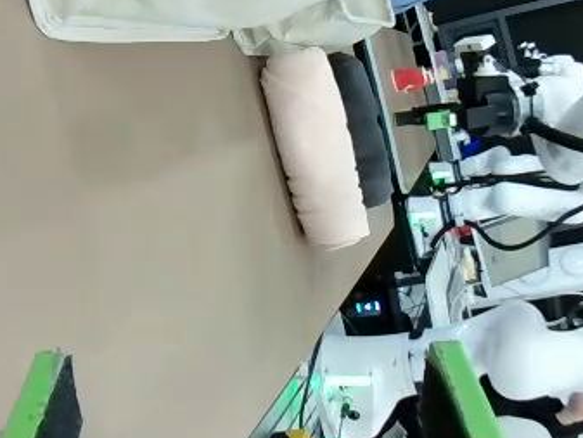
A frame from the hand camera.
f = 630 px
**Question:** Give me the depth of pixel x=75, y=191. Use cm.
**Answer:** 34.5 cm

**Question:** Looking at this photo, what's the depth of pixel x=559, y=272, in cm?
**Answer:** 421.7 cm

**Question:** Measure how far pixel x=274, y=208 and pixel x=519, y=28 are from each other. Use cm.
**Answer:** 404.7 cm

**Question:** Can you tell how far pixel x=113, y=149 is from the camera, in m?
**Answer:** 0.388 m

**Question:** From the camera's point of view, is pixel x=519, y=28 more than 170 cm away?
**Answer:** yes

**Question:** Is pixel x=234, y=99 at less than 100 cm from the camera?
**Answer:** yes

